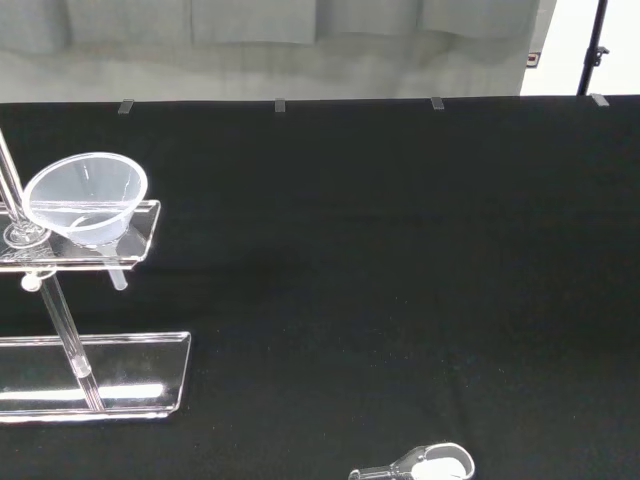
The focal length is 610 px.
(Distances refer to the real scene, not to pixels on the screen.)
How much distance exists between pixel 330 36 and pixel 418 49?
0.203 m

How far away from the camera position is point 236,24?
1.245m

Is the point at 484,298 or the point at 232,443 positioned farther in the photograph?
the point at 484,298

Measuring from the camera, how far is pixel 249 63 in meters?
1.351

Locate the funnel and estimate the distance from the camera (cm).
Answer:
[86,198], 50.4 cm

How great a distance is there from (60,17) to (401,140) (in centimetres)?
75.0

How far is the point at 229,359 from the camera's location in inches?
24.62

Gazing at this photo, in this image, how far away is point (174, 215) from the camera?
808 millimetres

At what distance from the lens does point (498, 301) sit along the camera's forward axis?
27.32 inches

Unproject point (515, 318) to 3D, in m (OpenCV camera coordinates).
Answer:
(0.212, 0.085, 0.674)

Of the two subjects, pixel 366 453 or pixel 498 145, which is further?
pixel 498 145

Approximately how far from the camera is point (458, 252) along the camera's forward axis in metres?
0.758

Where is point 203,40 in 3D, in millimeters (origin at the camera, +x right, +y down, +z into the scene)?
(-246, -415, 1269)

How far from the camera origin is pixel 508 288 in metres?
0.710

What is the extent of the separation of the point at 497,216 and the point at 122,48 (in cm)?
89.2

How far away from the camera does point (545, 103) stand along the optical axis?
1.062 metres

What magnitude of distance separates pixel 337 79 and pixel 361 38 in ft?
0.362

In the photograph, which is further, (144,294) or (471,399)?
(144,294)
